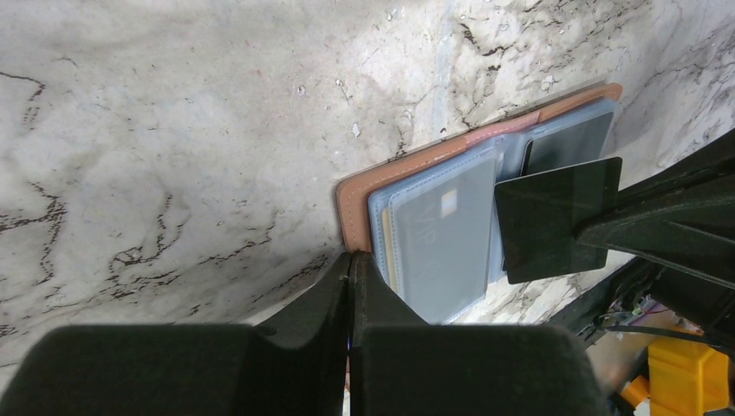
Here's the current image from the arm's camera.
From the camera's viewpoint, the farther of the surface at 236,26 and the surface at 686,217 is the surface at 686,217.
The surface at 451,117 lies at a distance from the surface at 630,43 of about 4.7 inches.
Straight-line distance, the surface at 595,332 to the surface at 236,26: 18.5 inches.
